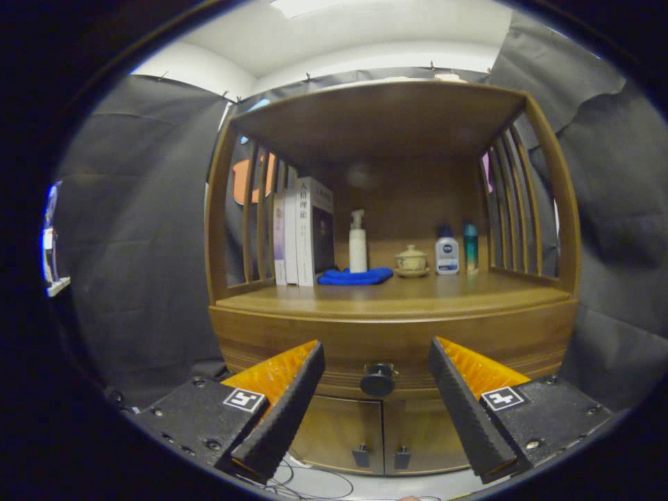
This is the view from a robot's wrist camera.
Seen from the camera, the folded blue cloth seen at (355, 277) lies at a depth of 471 millimeters.
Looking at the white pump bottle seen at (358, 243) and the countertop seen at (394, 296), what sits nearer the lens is the countertop.
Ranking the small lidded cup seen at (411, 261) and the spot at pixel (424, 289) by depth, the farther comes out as the small lidded cup seen at (411, 261).
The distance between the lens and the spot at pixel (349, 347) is 247 millimeters.
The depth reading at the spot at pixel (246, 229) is 429 millimeters.
